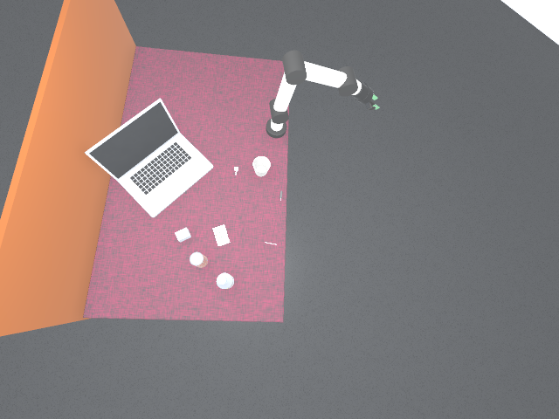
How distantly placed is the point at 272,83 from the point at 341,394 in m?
1.833

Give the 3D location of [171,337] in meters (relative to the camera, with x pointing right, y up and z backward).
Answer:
(-0.645, -0.765, -1.736)

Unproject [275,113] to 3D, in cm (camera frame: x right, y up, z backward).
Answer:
(-1.7, 41.8, -125.9)

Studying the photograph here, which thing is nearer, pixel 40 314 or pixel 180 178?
pixel 40 314

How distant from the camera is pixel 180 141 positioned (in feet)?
4.502

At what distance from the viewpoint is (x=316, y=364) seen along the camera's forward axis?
177.6 cm

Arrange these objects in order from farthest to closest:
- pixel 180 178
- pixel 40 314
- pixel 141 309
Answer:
pixel 180 178 > pixel 141 309 > pixel 40 314

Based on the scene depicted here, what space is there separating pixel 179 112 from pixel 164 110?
7.87 inches

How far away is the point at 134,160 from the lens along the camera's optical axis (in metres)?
1.286

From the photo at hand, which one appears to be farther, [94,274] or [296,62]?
[94,274]

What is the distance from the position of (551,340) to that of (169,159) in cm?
266.8

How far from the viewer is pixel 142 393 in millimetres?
1649

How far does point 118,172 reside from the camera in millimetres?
1266

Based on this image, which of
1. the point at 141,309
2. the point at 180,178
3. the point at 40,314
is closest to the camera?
the point at 40,314

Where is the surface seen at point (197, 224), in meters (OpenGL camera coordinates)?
(-0.363, -0.068, -1.292)

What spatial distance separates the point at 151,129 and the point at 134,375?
1393 mm

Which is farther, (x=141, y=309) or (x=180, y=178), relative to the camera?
(x=180, y=178)

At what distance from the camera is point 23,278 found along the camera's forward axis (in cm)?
84.7

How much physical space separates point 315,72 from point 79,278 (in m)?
1.194

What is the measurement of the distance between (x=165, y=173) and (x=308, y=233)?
1.029m

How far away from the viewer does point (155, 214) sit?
4.178 feet

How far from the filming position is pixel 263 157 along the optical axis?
132.2 centimetres

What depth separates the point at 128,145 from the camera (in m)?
1.214
